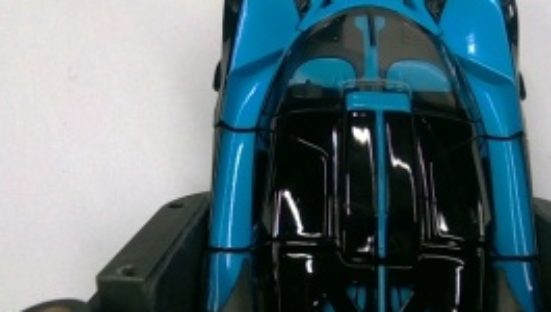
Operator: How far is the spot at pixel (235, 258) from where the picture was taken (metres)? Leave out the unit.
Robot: 0.074
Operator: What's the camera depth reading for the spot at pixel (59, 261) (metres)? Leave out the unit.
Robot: 0.110
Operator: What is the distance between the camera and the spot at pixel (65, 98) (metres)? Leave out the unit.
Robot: 0.127
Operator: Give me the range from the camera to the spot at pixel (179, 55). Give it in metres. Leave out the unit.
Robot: 0.130
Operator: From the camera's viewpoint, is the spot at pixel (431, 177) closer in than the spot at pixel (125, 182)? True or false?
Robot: True
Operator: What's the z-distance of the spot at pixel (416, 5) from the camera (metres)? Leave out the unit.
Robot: 0.086
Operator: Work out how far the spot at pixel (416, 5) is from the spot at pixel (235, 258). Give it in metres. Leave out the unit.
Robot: 0.058
